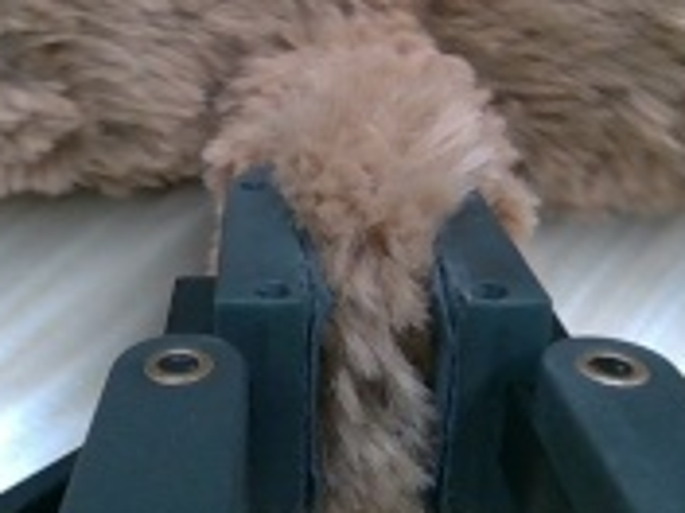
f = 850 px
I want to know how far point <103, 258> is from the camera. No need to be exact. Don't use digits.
Seven inches
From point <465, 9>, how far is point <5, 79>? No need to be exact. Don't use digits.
Three inches
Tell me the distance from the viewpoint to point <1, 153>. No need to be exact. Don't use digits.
Six inches
